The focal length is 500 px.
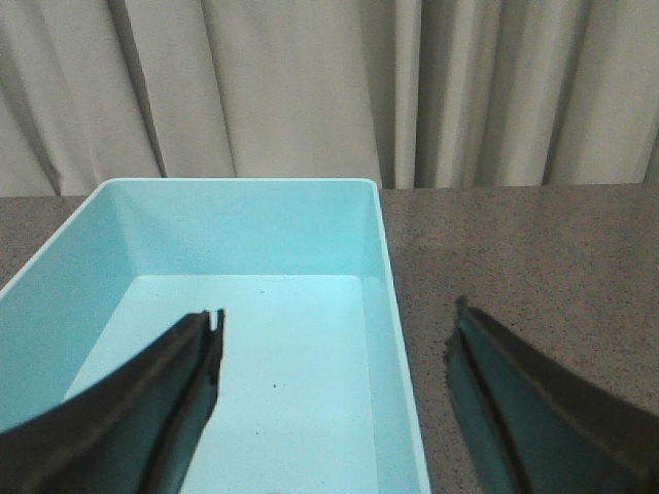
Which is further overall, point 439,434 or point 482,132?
point 482,132

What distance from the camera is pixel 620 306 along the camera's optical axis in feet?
1.495

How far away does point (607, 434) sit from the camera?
0.215 ft

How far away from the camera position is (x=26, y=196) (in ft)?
2.172

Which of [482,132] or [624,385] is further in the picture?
[482,132]

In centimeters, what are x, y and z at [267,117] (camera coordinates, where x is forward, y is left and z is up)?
(64.0, 8.0, 13.5)

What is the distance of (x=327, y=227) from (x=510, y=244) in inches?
8.50

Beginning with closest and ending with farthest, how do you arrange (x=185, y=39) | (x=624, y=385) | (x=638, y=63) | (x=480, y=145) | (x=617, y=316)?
(x=624, y=385) → (x=617, y=316) → (x=185, y=39) → (x=638, y=63) → (x=480, y=145)

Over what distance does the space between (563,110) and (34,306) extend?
0.634 meters

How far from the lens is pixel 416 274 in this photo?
505mm

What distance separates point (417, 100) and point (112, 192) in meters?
0.378

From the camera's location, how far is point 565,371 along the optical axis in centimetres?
8.2

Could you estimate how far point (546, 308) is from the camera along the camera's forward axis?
456 millimetres

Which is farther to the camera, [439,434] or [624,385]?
[624,385]

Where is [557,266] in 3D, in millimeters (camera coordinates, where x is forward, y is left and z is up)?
(514, -230, -42)

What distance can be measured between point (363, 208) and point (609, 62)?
394mm

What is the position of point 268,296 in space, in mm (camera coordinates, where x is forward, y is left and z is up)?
(465, 57, -67)

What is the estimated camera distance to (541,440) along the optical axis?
0.076 m

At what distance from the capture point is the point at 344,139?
0.639 meters

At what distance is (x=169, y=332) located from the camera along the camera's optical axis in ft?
0.320

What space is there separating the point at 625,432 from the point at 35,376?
36.3 cm

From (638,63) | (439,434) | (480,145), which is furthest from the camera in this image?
(480,145)

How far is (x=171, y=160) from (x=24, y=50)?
198mm
